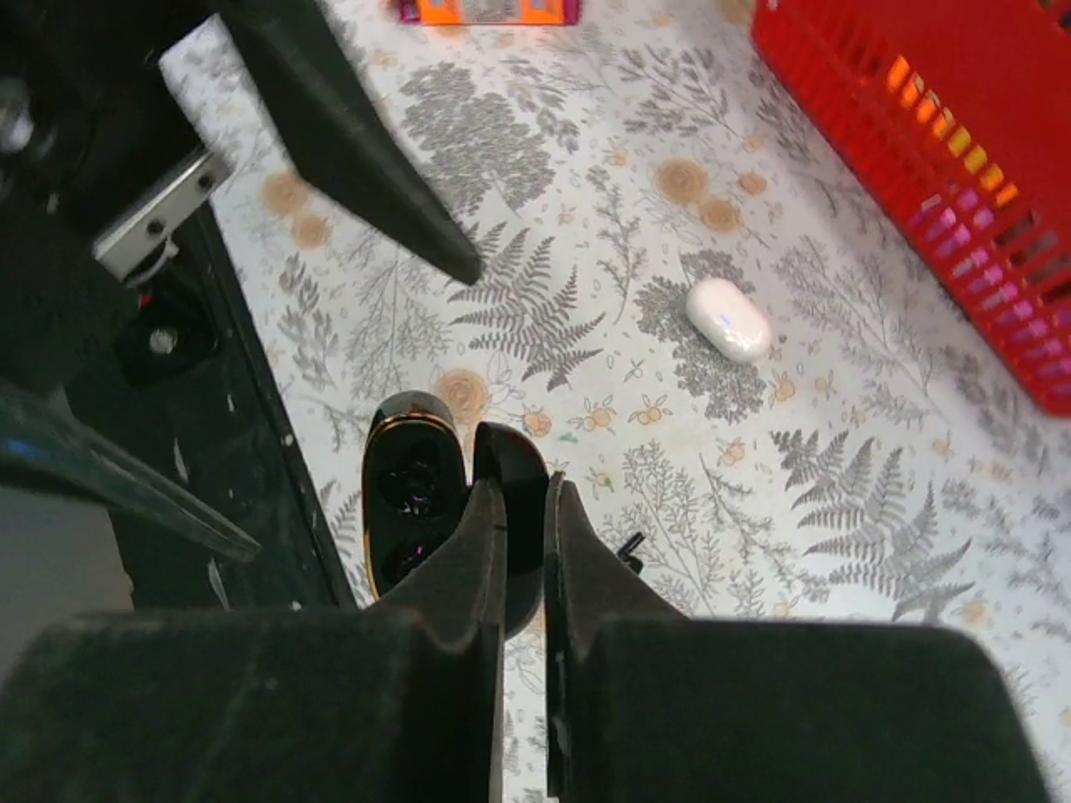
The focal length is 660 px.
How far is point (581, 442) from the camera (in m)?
0.448
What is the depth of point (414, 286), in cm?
48.1
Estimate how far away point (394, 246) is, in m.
0.490
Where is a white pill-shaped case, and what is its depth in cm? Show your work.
Location: (723, 313)
Opposite edges: (694, 285), (763, 354)
Size in the image = √((763 − 694)² + (354 − 285)²) = 98 px
Real size ≈ 6.6 cm
Distance from the camera = focal length × real size / size in the image = 660 × 6.6 / 98 = 44.4 cm
